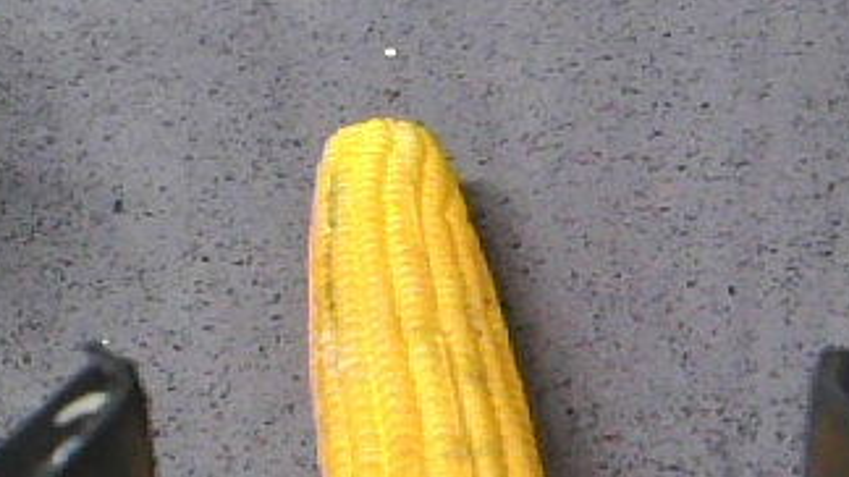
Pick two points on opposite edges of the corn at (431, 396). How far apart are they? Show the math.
True span ≈ 4.8 cm
Endpoints: (317, 420), (519, 378)
Span in the image = √((519 - 317)² + (420 - 378)²) = 206 px
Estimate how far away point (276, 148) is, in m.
0.424
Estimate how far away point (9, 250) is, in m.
0.397
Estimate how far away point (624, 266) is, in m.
0.375
